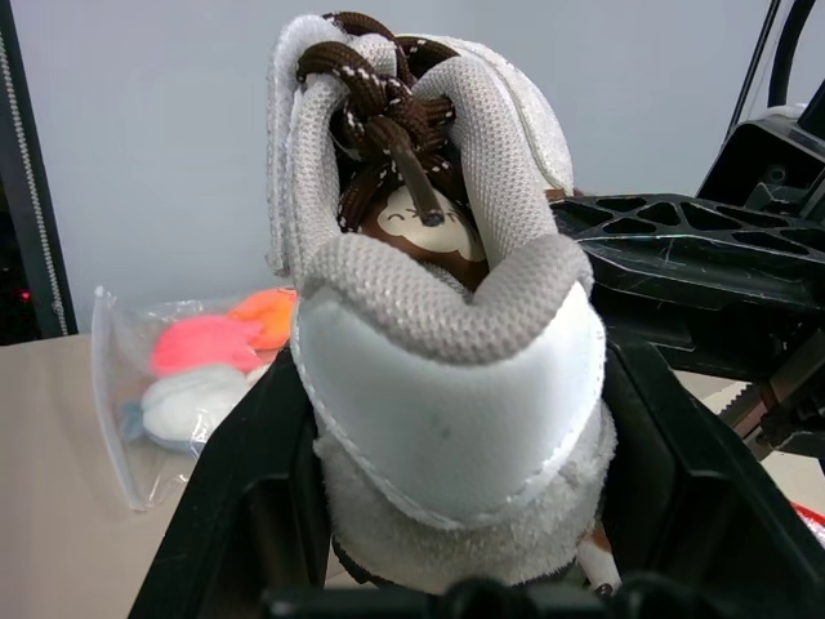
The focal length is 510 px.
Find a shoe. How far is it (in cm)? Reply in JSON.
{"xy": [447, 342], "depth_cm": 5.5}
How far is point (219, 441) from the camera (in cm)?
6.5
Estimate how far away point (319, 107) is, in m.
0.076
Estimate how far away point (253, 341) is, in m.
0.467
